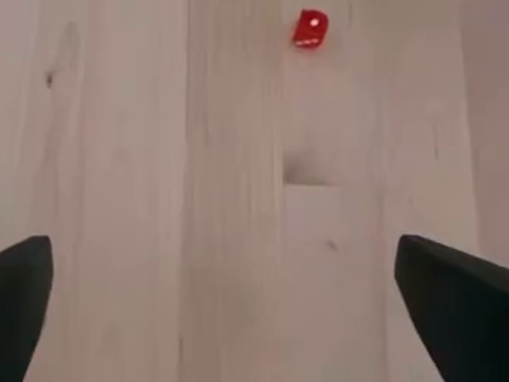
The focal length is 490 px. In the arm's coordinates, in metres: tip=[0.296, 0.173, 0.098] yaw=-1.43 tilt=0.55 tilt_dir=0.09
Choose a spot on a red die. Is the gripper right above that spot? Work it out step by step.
Red die: at (315, 21)
Where the gripper would land: (201, 266)
Error right in the picture ≈ 0.054 m
Error up in the picture ≈ 0.117 m
Picture right, in the arm's axes = (cos(yaw), sin(yaw)) = (cos(-1.43), sin(-1.43)) = (0.140, -0.990)
Picture up, in the arm's axes = (-sin(yaw), cos(yaw)) = (0.990, 0.140)
Move = error right × picture right + error up × picture up = 0.054 × (0.140, -0.990) + 0.117 × (0.990, 0.140) = (0.123, -0.037) m
Goal = tip + move = (0.296, 0.173) + (0.123, -0.037) = (0.419, 0.136) m
Distance to move = √(0.123² + (-0.037)²) = 0.128 m
Lined up (within 0.02 m)? 0.128 ≥ 0.02, so no
